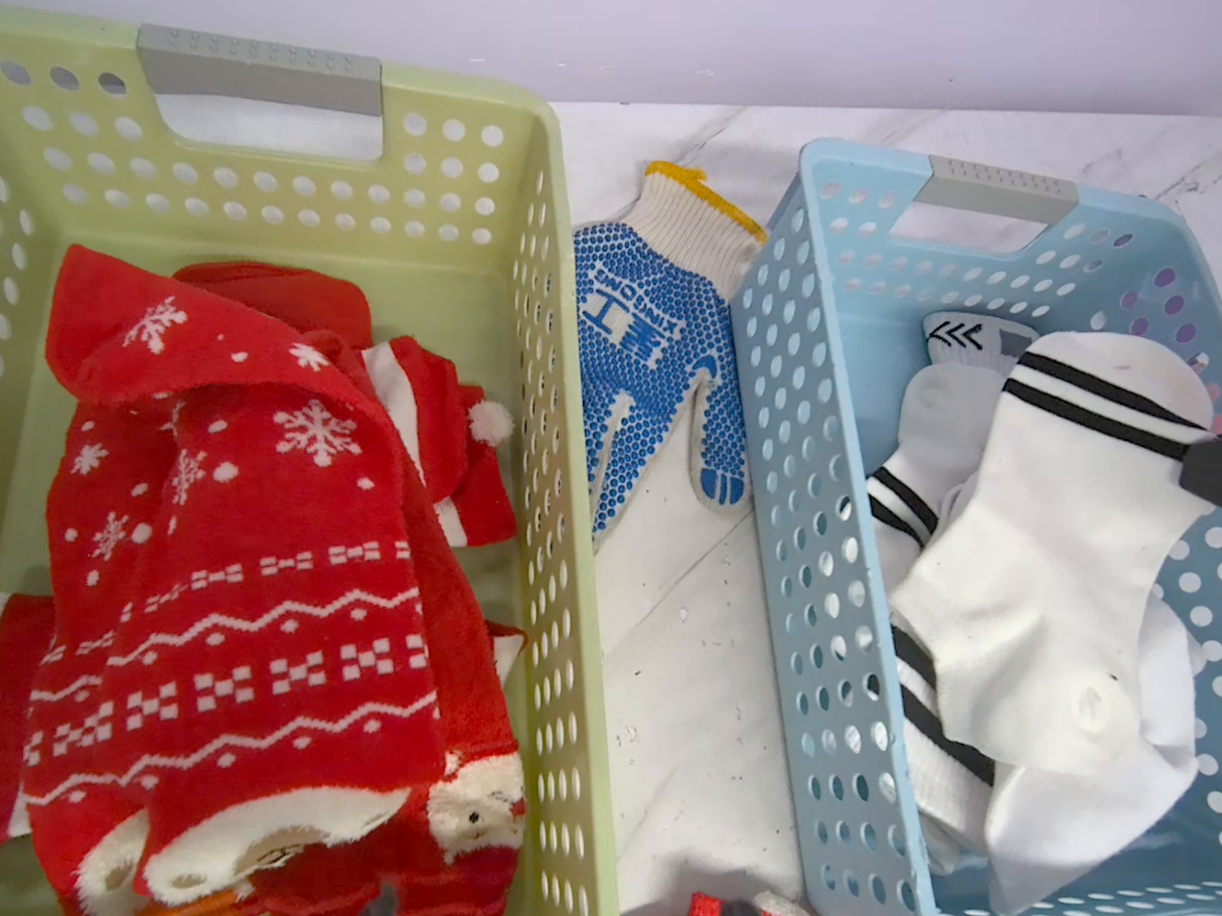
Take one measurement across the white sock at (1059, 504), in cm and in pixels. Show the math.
Real span ≈ 16.0 cm
Edges: (1002, 761), (1098, 334)
Apparent span = √((1098 - 1002)² + (761 - 334)²) = 438 px
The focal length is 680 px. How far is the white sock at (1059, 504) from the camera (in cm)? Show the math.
Distance from the camera = focal length · real span / apparent span = 680 · 16.0 / 438 = 24.8 cm
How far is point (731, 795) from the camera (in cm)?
27.7
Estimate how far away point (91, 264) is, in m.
0.201
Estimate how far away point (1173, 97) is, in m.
0.505
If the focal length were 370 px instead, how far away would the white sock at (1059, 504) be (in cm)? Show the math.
Distance from the camera = focal length · real span / apparent span = 370 · 16.0 / 438 = 13.5 cm
